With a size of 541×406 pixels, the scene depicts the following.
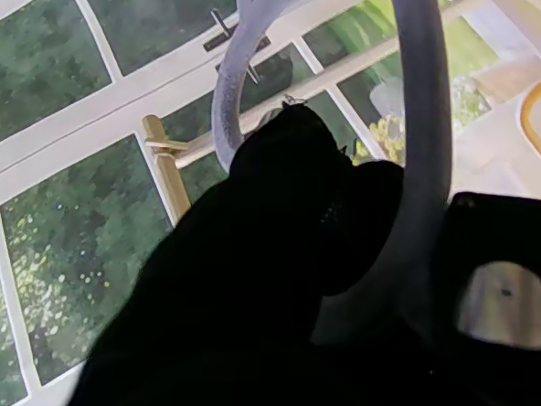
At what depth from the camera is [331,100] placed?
1.833 ft

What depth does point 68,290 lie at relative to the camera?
1.855 feet

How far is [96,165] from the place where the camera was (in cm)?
61.1

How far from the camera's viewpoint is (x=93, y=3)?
69.3cm

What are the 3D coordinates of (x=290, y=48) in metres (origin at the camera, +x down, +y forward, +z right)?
(-0.188, 0.593, 0.025)

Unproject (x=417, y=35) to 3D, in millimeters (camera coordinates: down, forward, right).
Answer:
(-33, 93, 29)

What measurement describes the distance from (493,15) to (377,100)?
17.4 centimetres

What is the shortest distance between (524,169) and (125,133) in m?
0.456

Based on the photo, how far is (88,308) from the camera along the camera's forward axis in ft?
1.808

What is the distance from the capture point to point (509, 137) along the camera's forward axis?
1.675 feet

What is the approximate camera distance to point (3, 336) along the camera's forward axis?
1.855 ft

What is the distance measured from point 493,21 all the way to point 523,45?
4.5 centimetres

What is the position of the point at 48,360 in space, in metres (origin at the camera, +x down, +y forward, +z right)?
(0.154, 0.543, -0.217)

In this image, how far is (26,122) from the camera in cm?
65.9

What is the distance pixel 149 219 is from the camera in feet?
1.854

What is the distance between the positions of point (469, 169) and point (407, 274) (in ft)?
1.517

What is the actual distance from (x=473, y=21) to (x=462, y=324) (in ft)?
1.874

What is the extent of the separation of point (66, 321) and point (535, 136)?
0.530m
